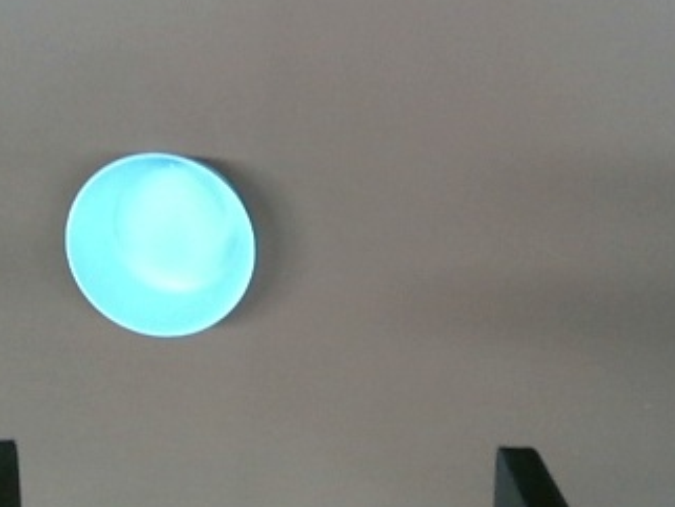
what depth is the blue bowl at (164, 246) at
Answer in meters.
0.545

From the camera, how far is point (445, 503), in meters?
0.605

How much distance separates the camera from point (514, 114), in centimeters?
51.1

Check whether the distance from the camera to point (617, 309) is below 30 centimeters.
No.

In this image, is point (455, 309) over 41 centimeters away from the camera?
Yes.

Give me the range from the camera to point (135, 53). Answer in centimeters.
50.5

